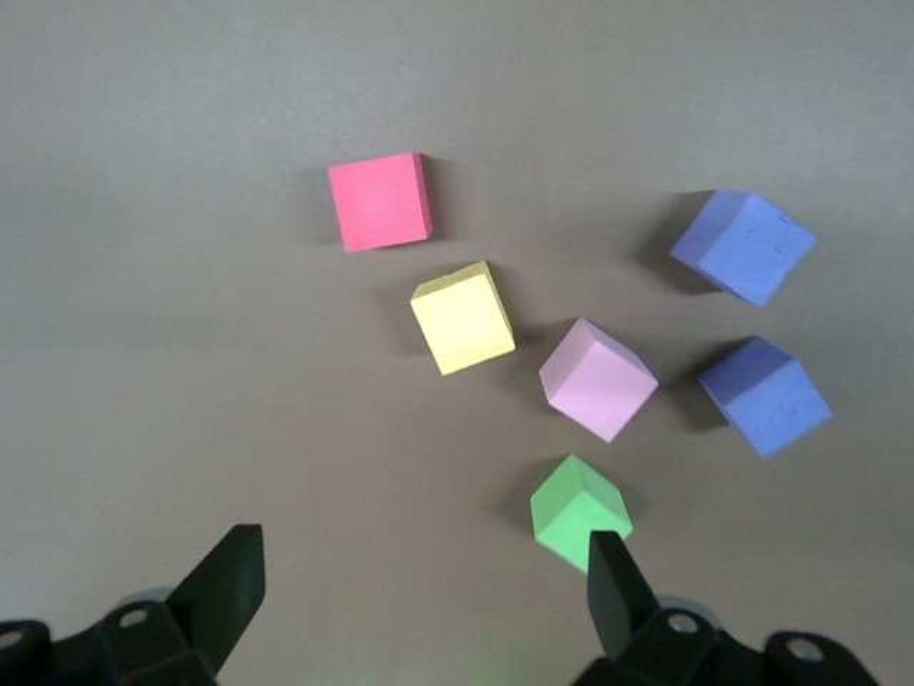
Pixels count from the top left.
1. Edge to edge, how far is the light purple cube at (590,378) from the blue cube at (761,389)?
57 mm
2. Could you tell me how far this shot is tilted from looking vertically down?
18°
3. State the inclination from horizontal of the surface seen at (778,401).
1°
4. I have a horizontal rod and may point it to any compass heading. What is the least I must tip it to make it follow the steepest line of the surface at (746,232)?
0°
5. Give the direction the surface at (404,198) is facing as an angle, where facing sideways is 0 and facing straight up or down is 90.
88°
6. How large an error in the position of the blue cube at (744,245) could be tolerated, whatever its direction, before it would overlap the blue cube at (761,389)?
49 mm
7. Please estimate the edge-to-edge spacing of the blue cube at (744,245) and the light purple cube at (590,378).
74 mm
